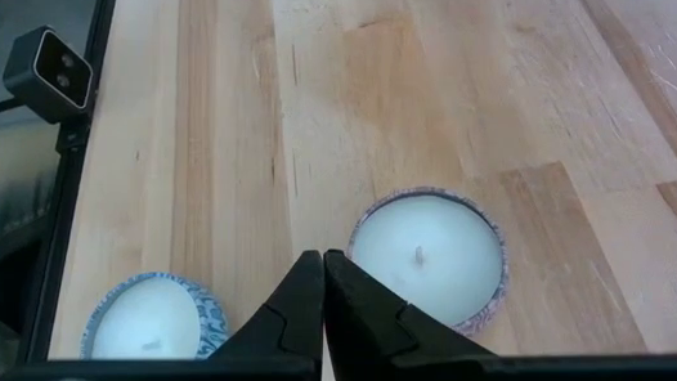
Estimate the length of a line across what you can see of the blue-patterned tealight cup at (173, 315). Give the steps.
Real span ≈ 6.1 cm
Edges: (92, 315), (224, 315)
Apparent span = 224 − 92 = 132 px
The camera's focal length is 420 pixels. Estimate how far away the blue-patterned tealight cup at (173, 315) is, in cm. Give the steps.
Distance from the camera = focal length × real span / apparent span = 420 × 6.1 / 132 = 19.4 cm
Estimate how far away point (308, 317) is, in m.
0.071
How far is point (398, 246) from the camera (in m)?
0.170
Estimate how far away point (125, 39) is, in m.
0.333
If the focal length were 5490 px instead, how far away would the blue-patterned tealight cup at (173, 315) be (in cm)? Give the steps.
Distance from the camera = focal length × real span / apparent span = 5490 × 6.1 / 132 = 253.7 cm
